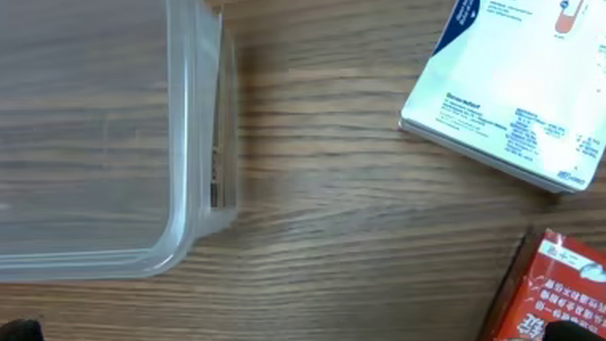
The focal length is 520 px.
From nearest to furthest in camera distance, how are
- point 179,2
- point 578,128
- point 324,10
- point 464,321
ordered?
point 179,2 → point 578,128 → point 464,321 → point 324,10

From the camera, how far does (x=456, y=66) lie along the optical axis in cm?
22.3

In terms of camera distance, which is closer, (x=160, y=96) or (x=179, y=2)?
(x=179, y=2)

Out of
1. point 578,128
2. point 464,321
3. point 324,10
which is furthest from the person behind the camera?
point 324,10

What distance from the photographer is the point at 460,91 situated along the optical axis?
0.222 meters

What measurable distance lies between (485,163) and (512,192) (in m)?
0.024

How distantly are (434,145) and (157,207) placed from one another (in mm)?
149

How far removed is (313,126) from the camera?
0.268 meters

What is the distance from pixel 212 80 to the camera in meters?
0.210

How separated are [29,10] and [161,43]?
2.76 inches

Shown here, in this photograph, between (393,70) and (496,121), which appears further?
(393,70)

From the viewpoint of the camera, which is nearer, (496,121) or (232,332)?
(496,121)

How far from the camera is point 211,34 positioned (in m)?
0.209

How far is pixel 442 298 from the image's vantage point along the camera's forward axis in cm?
25.2

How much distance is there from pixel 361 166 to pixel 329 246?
0.142ft

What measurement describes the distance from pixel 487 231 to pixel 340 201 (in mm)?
72

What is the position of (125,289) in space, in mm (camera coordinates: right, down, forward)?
(-96, 64, 278)

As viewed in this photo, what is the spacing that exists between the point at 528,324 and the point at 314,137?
12.8cm

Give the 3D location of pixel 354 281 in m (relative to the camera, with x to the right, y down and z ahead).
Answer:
(0.026, 0.055, 0.259)

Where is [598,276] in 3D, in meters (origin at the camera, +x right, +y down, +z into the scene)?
(0.119, 0.043, 0.212)

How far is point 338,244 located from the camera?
262 mm

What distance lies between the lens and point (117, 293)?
278 mm

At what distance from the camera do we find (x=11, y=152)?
0.963 ft
